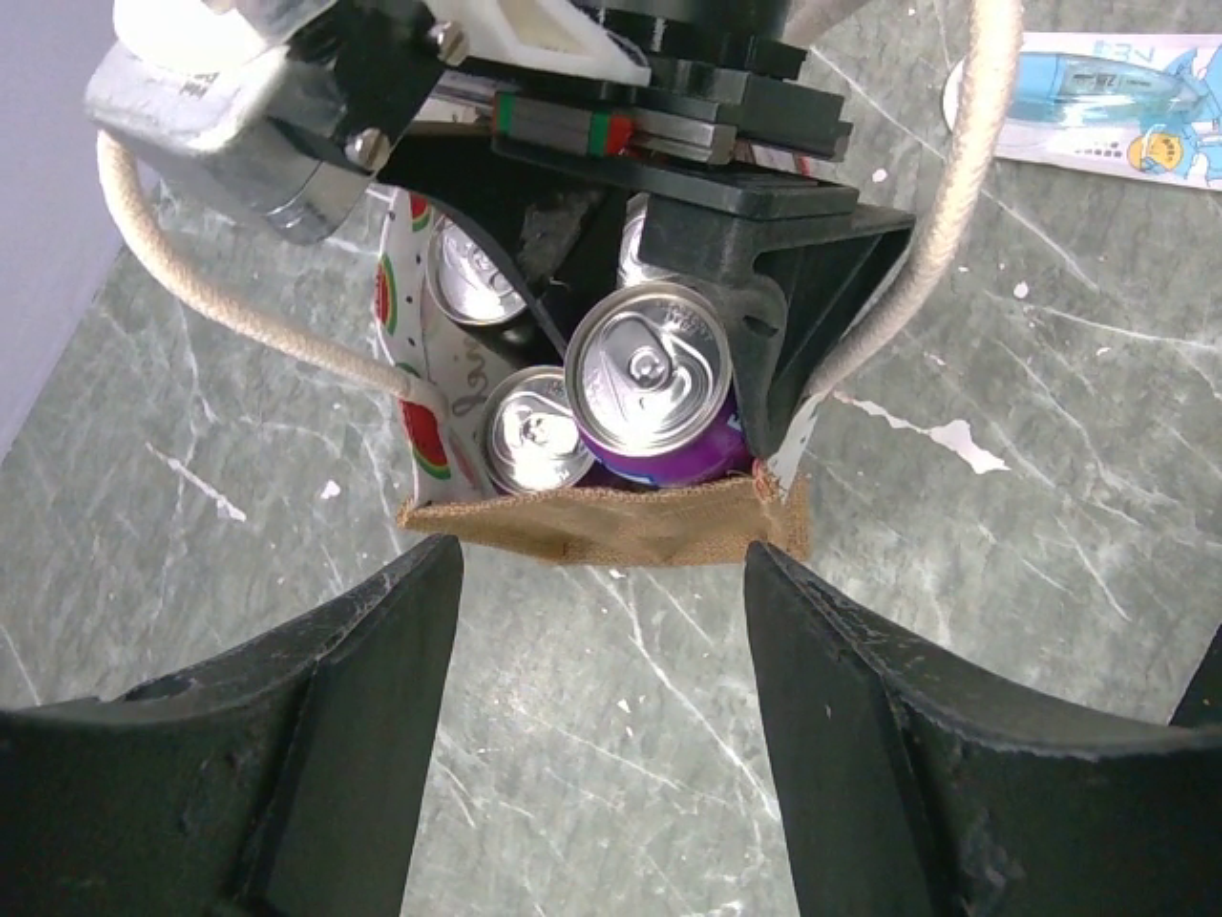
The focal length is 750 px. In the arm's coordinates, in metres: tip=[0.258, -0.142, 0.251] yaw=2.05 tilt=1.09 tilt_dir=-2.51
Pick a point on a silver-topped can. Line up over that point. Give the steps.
Silver-topped can: pixel (531, 447)
Where the gripper would land: (754, 595)
Offset right in the picture ≈ -0.073 m
Offset up in the picture ≈ 0.055 m
Picture right, in the arm's axes = (cos(yaw), sin(yaw)) = (cos(2.05), sin(2.05)) = (-0.461, 0.887)
Picture up, in the arm's axes = (-sin(yaw), cos(yaw)) = (-0.887, -0.461)
Move = offset right · picture right + offset up · picture up = -0.073 · (-0.461, 0.887) + 0.055 · (-0.887, -0.461) = (-0.015, -0.090) m
Goal = tip + move = (0.258, -0.142) + (-0.015, -0.090) = (0.243, -0.232) m
Length of the move = √((-0.015)² + (-0.090)²) = 0.091 m
Already lined up (within 0.02 m)? 0.091 ≥ 0.02, so no
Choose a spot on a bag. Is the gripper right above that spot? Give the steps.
Bag: pixel (694, 526)
Where the gripper would land: (754, 595)
Offset right in the picture ≈ -0.014 m
Offset up in the picture ≈ 0.025 m
Picture right, in the arm's axes = (cos(yaw), sin(yaw)) = (cos(2.05), sin(2.05)) = (-0.461, 0.887)
Picture up, in the arm's axes = (-sin(yaw), cos(yaw)) = (-0.887, -0.461)
Move = offset right · picture right + offset up · picture up = -0.014 · (-0.461, 0.887) + 0.025 · (-0.887, -0.461) = (-0.016, -0.024) m
Goal = tip + move = (0.258, -0.142) + (-0.016, -0.024) = (0.242, -0.166) m
Length of the move = √((-0.016)² + (-0.024)²) = 0.029 m
Lined up (within 0.02 m)? 0.029 ≥ 0.02, so no
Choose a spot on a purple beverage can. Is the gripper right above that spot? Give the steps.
Purple beverage can: pixel (646, 367)
Where the gripper would land: (754, 595)
Offset right in the picture ≈ -0.010 m
Offset up in the picture ≈ 0.061 m
Picture right, in the arm's axes = (cos(yaw), sin(yaw)) = (cos(2.05), sin(2.05)) = (-0.461, 0.887)
Picture up, in the arm's axes = (-sin(yaw), cos(yaw)) = (-0.887, -0.461)
Move = offset right · picture right + offset up · picture up = -0.010 · (-0.461, 0.887) + 0.061 · (-0.887, -0.461) = (-0.049, -0.037) m
Goal = tip + move = (0.258, -0.142) + (-0.049, -0.037) = (0.209, -0.179) m
Length of the move = √((-0.049)² + (-0.037)²) = 0.061 m
Lined up (within 0.02 m)? 0.061 ≥ 0.02, so no
